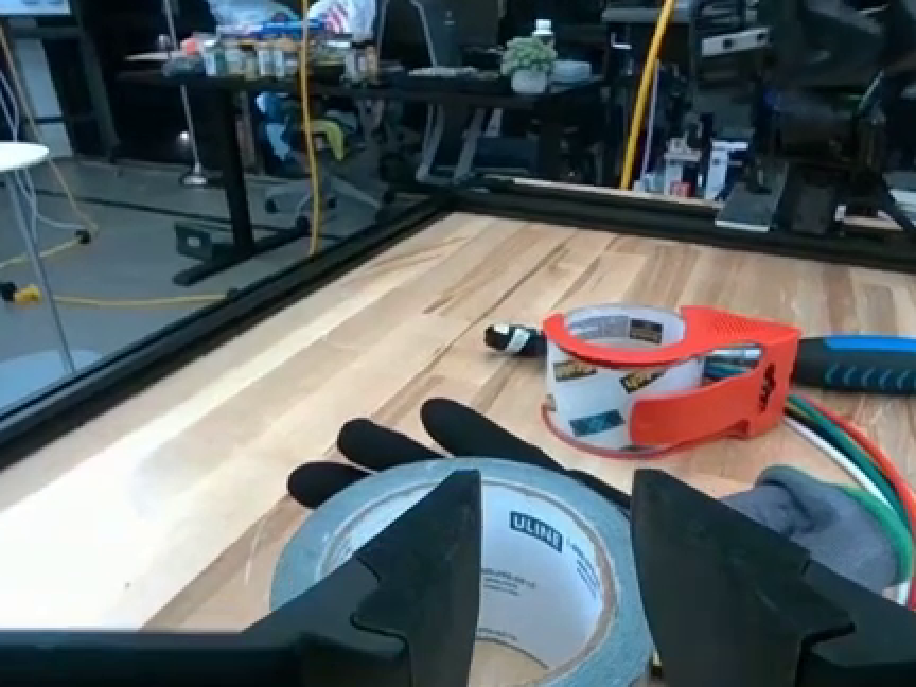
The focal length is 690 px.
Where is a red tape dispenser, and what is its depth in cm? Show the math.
Location: (632, 401)
Edge pixels: (548, 380), (789, 380)
Size in pixels = 789 - 548 = 241 px
True size ≈ 13.0 cm
Depth = focal length × true size / size in pixels = 690 × 13.0 / 241 = 37.2 cm
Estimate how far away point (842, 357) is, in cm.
41.3
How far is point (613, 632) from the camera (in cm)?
17.0
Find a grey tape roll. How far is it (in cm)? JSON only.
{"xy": [562, 613], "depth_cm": 21.9}
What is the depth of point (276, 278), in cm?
52.8
